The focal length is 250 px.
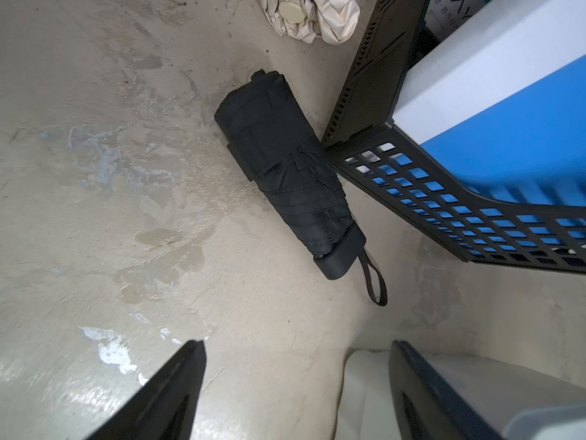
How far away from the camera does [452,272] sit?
1.029ft

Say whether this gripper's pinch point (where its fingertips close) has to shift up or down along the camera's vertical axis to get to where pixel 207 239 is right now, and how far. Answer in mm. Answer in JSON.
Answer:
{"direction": "up", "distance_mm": 34}

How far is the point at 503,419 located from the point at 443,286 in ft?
0.663

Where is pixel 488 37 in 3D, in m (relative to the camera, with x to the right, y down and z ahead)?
(0.103, -0.089, 0.124)

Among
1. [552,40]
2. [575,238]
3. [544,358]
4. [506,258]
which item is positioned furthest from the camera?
[544,358]

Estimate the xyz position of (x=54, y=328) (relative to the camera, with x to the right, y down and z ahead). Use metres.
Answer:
(-0.146, 0.062, 0.156)

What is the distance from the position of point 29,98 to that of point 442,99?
257mm

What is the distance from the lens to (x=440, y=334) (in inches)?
11.85

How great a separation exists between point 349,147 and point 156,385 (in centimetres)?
18.0

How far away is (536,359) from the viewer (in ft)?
1.297

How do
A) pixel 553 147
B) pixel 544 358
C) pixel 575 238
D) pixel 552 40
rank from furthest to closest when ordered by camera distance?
pixel 544 358 > pixel 575 238 > pixel 553 147 > pixel 552 40

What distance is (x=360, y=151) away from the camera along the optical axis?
0.197 m

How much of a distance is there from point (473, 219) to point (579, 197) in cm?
6.8

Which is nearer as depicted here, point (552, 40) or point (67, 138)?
point (552, 40)

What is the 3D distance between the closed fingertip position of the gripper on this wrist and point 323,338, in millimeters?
150

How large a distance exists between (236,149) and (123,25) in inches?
4.42

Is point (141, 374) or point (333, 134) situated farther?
point (333, 134)

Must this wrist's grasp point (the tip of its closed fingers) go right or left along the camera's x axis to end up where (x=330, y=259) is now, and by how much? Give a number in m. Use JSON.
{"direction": "right", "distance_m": 0.029}

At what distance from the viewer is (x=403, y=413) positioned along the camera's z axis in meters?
0.088

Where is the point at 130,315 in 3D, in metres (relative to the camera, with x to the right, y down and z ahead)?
(-0.110, 0.061, 0.172)

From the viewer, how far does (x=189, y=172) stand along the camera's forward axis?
18.8 centimetres

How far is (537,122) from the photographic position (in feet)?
0.471

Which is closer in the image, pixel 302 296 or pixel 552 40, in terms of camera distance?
pixel 552 40

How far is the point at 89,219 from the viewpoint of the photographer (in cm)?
16.4

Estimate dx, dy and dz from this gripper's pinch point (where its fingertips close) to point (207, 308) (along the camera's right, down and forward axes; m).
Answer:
(-0.068, 0.015, 0.095)

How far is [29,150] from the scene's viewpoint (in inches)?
5.99

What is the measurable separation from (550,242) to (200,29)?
338mm
